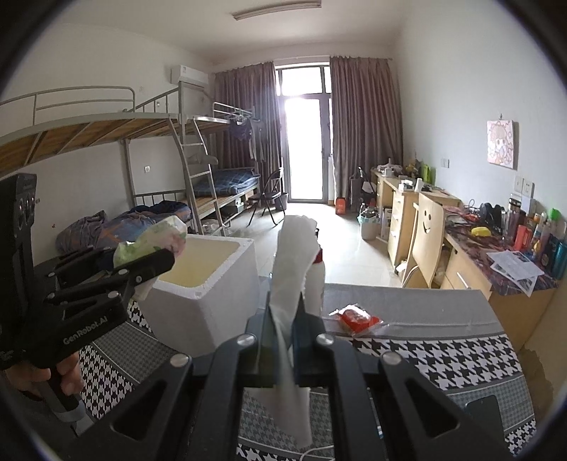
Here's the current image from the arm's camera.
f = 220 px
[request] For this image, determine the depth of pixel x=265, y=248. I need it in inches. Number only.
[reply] 94.8
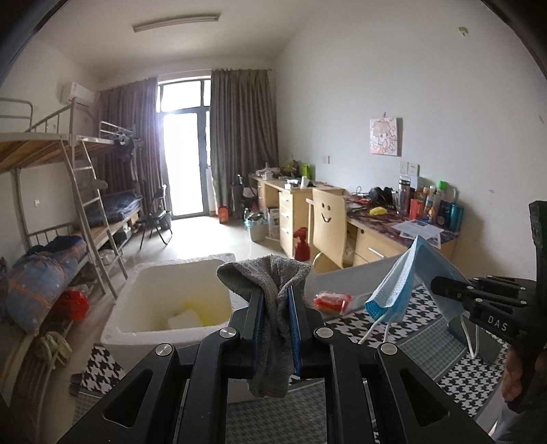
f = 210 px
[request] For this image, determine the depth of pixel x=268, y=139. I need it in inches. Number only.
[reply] 137.1
